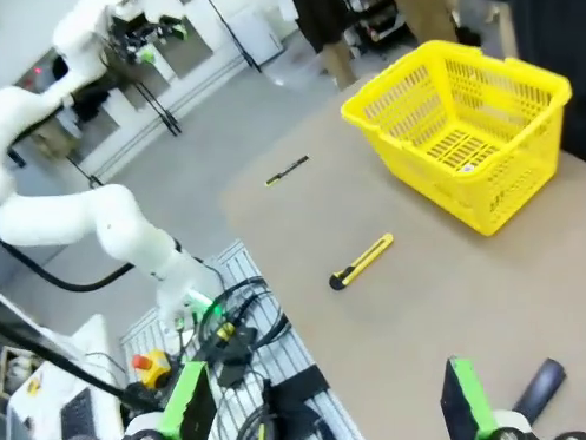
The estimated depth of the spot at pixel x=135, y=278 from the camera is 2.8 meters.
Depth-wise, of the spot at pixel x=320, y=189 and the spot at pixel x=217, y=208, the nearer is the spot at pixel x=320, y=189.
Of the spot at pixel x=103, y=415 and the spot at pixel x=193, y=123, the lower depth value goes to the spot at pixel x=103, y=415.
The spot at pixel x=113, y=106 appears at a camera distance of 4.1 meters.
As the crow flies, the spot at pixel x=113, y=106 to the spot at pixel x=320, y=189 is 3.9 meters.
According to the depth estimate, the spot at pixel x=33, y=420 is 1.1 meters from the camera.
